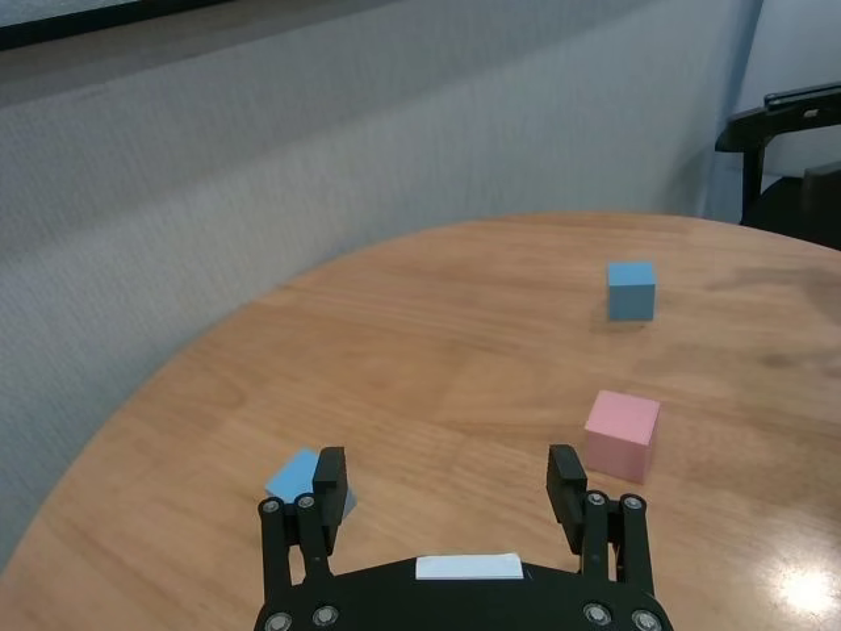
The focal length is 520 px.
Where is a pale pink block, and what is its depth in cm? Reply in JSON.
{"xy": [620, 426], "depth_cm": 25.2}
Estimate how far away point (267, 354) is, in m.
0.42
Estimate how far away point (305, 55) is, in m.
0.46
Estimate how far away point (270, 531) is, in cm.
13.8
